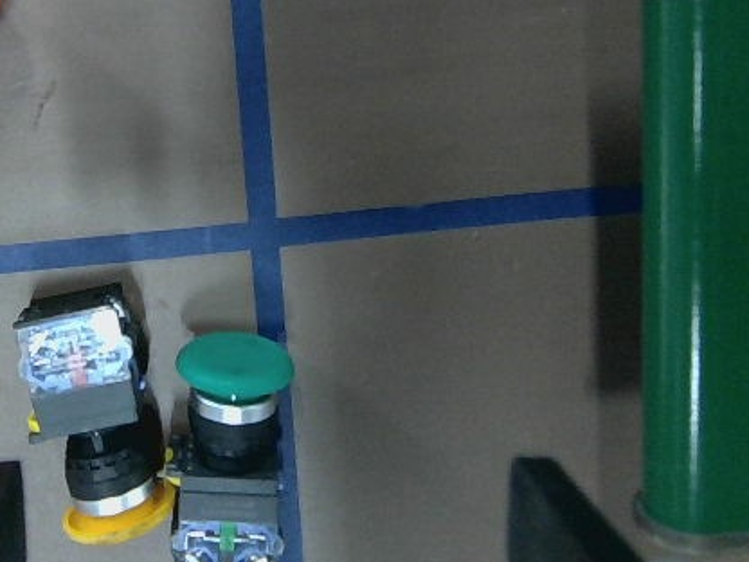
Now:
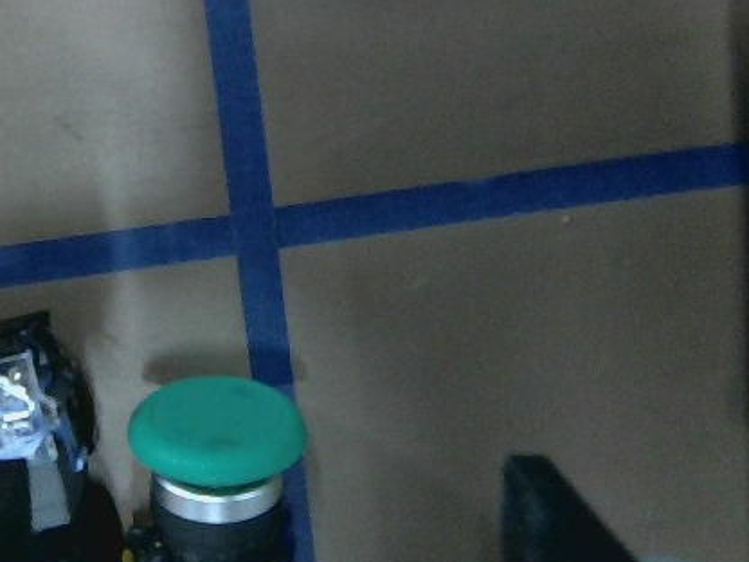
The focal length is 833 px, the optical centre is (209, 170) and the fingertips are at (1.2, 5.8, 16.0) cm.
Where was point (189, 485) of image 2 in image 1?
[217, 398]
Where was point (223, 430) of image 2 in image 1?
[239, 363]
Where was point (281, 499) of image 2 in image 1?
[276, 414]
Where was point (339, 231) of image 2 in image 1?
[321, 236]
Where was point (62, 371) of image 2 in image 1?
[131, 323]
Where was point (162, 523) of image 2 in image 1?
[197, 424]
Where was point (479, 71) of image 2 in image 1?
[420, 132]
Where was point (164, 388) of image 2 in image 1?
[198, 338]
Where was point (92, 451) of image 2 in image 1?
[147, 379]
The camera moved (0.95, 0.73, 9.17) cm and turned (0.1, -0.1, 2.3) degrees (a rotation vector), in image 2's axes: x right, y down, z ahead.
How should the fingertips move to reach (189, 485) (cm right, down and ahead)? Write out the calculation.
In image 1: (217, 398)
Lens distortion: small
With the camera's turn undone = (217, 398) rotated by (-0.1, 0.1, -2.3) degrees = (228, 399)
Disparity in y = 399 − 485 = -86 px
Pixels from centre = 399 − 170 = 229 px
Depth = (focal length × move down − pixels from centre × move ahead) ÷ disparity = (833 × 0.73 − 229 × 9.17) ÷ (-86) = (608.09 − 2099.93) ÷ (-86) = -1491.84 ÷ (-86) = 17.3 cm
Right of the camera = (x − centre x) × depth ÷ focal length = (189 − 209) × 17.3 ÷ 833 = -0.4 cm
Down from the camera = (y − centre y) × depth ÷ focal length = (485 − 170) × 17.3 ÷ 833 = 6.5 cm
Offset = (right, down, depth) − fingertips = (-0.4, 6.5, 17.3) − (1.2, 5.8, 16.0) = (-1.6, 0.7, 1.3) cm
Between the fingers? maybe
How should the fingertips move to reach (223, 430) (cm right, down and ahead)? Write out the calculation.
In image 1: (239, 363)
Lens distortion: small
With the camera's turn undone = (239, 363) rotated by (-0.1, 0.1, -2.3) degrees = (248, 363)
Disparity in y = 363 − 430 = -67 px
Pixels from centre = 363 − 170 = 193 px
Depth = (focal length × move down − pixels from centre × move ahead) ÷ disparity = (833 × 0.73 − 193 × 9.17) ÷ (-67) = (608.09 − 1769.81) ÷ (-67) = -1161.72 ÷ (-67) = 17.3 cm
Right of the camera = (x − centre x) × depth ÷ focal length = (223 − 209) × 17.3 ÷ 833 = 0.3 cm
Down from the camera = (y − centre y) × depth ÷ focal length = (430 − 170) × 17.3 ÷ 833 = 5.4 cm
Offset = (right, down, depth) − fingertips = (0.3, 5.4, 17.3) − (1.2, 5.8, 16.0) = (-0.9, -0.4, 1.3) cm
Between the fingers? maybe
